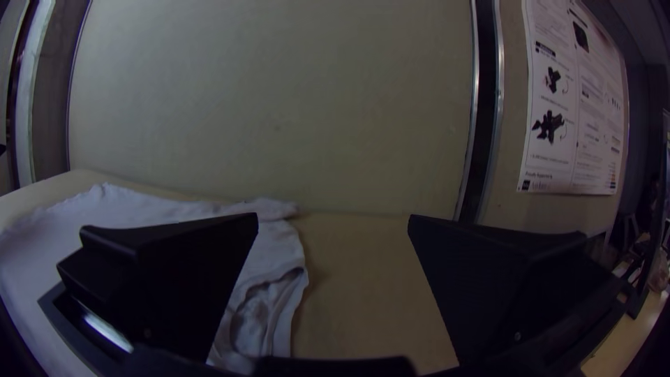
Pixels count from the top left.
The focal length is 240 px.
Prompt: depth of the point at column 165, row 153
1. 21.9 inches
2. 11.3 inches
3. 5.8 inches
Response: 1. 21.9 inches

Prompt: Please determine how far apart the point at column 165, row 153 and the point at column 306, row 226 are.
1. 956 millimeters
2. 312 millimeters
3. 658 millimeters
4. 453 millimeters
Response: 4. 453 millimeters

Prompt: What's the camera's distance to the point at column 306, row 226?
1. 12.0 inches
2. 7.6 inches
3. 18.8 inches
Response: 3. 18.8 inches

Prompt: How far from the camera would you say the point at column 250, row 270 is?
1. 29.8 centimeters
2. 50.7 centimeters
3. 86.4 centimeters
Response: 1. 29.8 centimeters

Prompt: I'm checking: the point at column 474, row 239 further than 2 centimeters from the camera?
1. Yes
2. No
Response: 1. Yes

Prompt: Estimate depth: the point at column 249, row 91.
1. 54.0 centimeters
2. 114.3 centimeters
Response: 1. 54.0 centimeters

